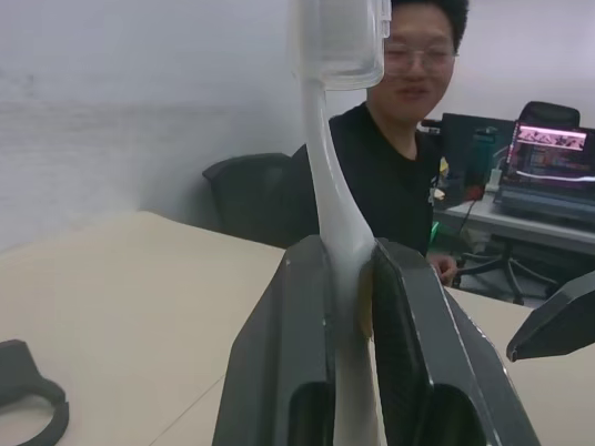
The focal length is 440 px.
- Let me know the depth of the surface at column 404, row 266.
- Around 7.7 centimetres
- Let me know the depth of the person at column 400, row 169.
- Around 86.8 centimetres
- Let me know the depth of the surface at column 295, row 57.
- Around 10.0 centimetres
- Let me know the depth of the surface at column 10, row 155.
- Around 71.9 centimetres
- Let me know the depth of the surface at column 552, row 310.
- Around 18.8 centimetres
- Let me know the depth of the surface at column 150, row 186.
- Around 96.3 centimetres
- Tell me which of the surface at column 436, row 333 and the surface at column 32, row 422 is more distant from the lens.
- The surface at column 32, row 422
